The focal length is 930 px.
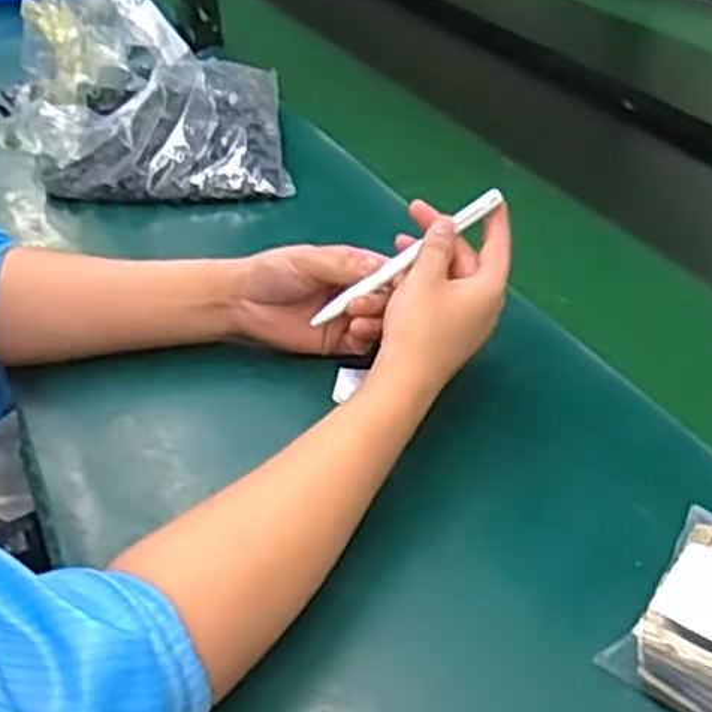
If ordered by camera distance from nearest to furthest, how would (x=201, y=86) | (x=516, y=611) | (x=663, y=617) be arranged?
(x=663, y=617) → (x=516, y=611) → (x=201, y=86)

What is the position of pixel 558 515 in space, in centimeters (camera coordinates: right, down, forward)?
(11.2, 8.7, 50.7)

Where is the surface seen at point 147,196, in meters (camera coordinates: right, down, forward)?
(-0.183, -0.140, 0.821)

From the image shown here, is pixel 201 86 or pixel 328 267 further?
pixel 201 86

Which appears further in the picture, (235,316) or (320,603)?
(235,316)

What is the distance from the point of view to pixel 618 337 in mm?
631

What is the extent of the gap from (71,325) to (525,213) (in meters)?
0.37

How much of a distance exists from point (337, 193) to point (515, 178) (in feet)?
0.52

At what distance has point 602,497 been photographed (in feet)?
1.67

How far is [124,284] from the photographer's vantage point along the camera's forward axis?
0.64 metres

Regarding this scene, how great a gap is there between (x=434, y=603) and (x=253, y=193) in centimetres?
45.5

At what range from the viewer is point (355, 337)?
1.908 ft

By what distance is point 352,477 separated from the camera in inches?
18.51

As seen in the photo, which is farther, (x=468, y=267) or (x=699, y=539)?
(x=468, y=267)

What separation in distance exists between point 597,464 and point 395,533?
0.12 m

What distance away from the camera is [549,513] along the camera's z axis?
1.666ft

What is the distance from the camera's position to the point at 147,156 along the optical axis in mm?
815

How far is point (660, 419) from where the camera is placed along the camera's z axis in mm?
535

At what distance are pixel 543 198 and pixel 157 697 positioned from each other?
53.8 cm

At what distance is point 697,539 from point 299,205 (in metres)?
0.48

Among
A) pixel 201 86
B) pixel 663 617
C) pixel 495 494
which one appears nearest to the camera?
pixel 663 617

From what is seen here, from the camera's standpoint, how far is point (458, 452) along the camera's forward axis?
1.764ft

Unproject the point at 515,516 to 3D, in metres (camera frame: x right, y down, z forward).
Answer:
(0.088, 0.088, 0.508)
